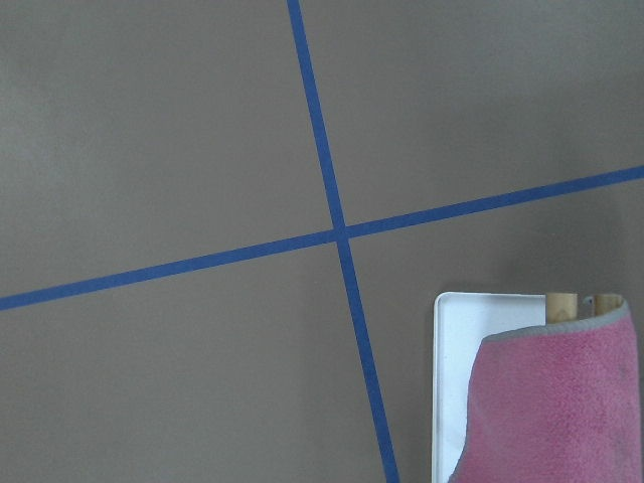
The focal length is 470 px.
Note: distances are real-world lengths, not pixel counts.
[request] Kindly provide the distance between point [127, 96] and point [548, 373].
[reply] ~0.372 m
[request] Next, the distance between point [95, 22] and point [56, 225].
[reply] ~0.178 m
[request] What depth would a depth sensor at the camera report for point [643, 375]?
[reply] ~0.364 m
